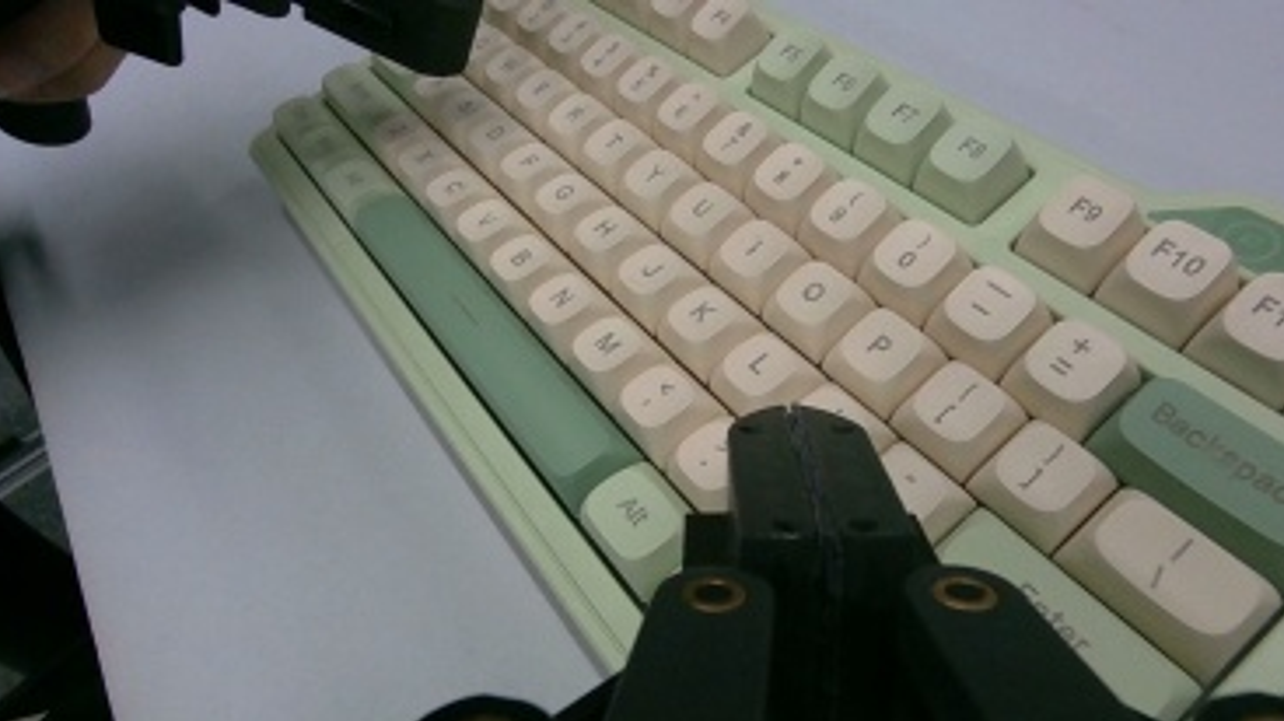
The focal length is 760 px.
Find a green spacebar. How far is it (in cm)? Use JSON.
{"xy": [561, 428], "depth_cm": 15.5}
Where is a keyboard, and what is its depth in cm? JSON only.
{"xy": [676, 225], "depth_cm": 17.6}
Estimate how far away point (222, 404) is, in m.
0.22
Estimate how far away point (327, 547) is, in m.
0.18
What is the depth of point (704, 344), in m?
0.16
